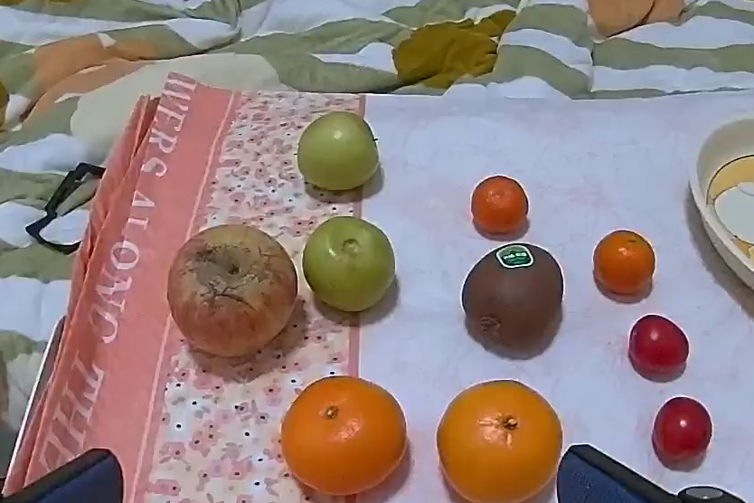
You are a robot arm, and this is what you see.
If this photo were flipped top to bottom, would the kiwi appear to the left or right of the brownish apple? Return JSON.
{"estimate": "right"}
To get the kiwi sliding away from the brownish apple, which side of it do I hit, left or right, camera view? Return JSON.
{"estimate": "left"}
